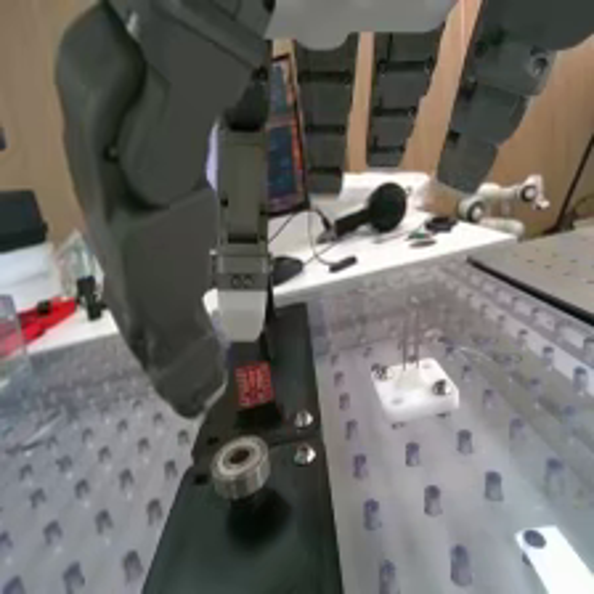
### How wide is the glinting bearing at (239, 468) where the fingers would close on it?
0.9 inches

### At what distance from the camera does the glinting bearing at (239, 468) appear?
5.6 inches

